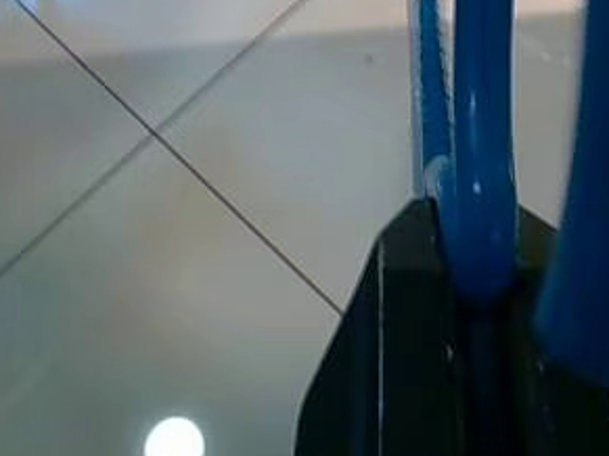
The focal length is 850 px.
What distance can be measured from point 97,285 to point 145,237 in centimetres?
6.8

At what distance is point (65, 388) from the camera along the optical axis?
0.90 m

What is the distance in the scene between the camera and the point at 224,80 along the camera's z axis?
1.00 m

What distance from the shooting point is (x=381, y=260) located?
82mm

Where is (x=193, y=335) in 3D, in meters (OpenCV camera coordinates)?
(-0.108, 0.103, 0.888)

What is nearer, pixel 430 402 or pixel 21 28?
pixel 430 402

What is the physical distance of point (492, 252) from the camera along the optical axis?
0.259ft

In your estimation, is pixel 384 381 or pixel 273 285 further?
pixel 273 285

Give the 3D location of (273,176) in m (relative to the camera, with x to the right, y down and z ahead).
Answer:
(-0.033, -0.057, 0.932)

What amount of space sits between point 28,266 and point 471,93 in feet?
3.07

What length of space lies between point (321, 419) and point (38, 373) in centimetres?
89.4

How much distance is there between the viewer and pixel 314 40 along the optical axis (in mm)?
985

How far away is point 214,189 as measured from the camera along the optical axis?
945mm

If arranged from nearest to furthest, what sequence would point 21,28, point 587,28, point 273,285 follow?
point 587,28 < point 273,285 < point 21,28

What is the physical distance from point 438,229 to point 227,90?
0.92 metres

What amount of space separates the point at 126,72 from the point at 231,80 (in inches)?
5.36

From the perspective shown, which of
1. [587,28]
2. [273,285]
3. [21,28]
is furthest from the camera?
[21,28]

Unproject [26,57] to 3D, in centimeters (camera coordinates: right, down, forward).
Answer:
(-34.7, -21.5, 108.8)

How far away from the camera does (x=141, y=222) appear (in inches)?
37.49

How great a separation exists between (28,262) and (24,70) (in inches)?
10.33

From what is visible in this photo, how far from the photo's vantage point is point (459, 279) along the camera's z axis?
7.9 centimetres

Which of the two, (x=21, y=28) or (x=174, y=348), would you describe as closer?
(x=174, y=348)

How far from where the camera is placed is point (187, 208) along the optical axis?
945 mm
